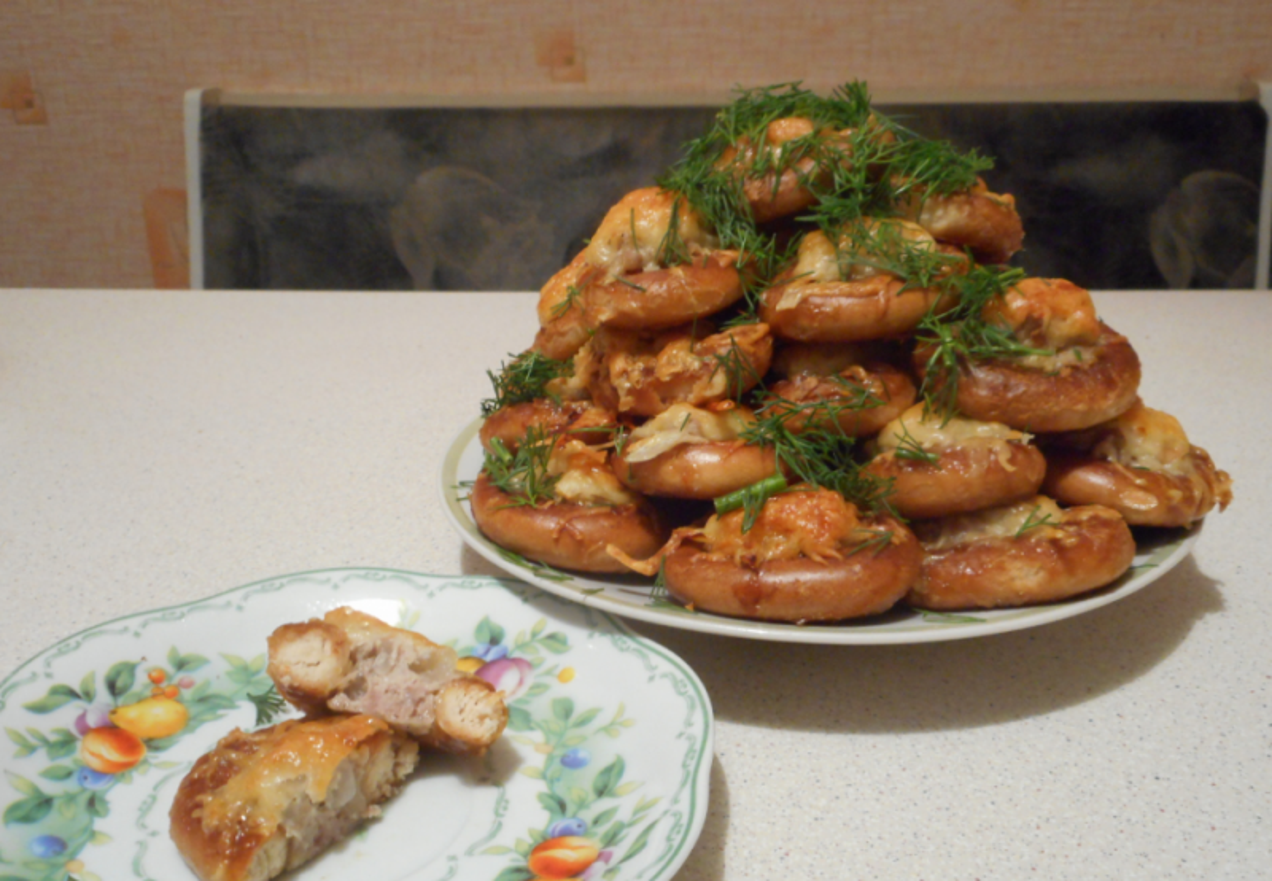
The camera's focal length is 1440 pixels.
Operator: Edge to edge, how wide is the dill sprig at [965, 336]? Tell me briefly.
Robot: The dill sprig at [965, 336] is approximately 1.6 in in width.
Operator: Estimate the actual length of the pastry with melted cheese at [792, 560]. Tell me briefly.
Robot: The longest visible dimension of the pastry with melted cheese at [792, 560] is 3.2 in.
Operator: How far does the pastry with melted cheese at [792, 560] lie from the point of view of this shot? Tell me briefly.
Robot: The z-distance from the camera to the pastry with melted cheese at [792, 560] is 15.9 in.
